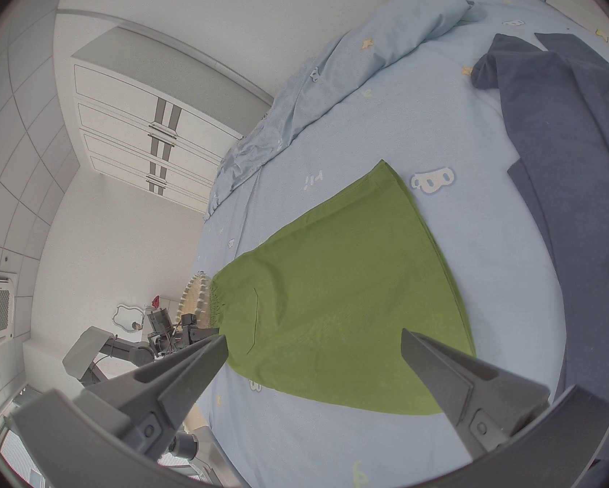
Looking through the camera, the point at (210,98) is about 1024 mm away.
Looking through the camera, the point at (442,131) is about 182 mm away.
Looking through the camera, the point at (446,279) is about 142 mm away.
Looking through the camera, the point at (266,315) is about 301 mm away.
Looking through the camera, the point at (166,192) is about 1923 mm away.
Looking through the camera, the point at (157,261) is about 2447 mm away.
